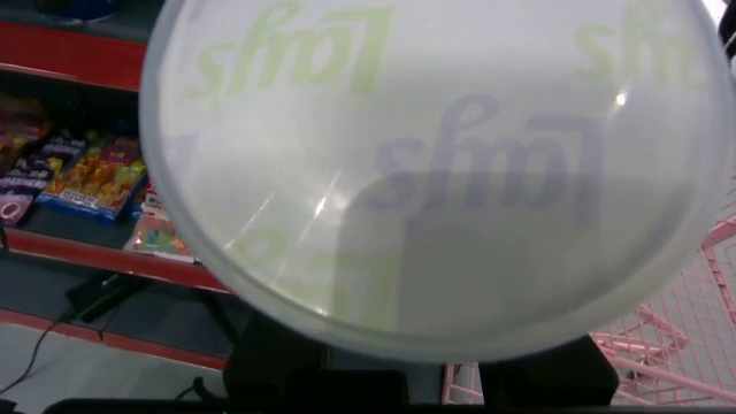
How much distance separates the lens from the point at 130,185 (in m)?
0.718

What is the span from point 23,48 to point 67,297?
2.931 ft

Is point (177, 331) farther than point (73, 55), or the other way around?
point (177, 331)

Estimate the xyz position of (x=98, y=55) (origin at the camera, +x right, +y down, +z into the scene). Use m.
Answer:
(-0.232, -0.133, 0.325)

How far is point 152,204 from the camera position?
69.3 cm

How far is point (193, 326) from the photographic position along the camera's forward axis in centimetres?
98.8

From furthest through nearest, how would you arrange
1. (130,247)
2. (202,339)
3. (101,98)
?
1. (202,339)
2. (101,98)
3. (130,247)

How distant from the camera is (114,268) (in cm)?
68.8

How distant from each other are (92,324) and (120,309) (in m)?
0.069

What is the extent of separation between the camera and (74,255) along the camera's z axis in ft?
2.261

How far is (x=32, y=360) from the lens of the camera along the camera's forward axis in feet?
3.263

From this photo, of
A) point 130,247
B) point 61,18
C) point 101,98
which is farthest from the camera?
point 101,98

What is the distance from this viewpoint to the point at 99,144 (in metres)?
0.768

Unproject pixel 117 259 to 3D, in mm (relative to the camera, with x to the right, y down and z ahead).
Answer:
(-444, 91, 673)

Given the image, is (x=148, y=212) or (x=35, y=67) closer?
(x=35, y=67)

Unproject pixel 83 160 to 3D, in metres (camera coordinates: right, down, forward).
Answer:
(-0.558, -0.095, 0.743)

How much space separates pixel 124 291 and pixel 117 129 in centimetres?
46.6

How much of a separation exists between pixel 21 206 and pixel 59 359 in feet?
1.760

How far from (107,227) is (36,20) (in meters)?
0.448

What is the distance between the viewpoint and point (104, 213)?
26.69 inches

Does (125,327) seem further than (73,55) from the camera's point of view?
Yes

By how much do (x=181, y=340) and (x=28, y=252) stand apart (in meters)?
0.403

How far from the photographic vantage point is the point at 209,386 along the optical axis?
97.0 centimetres
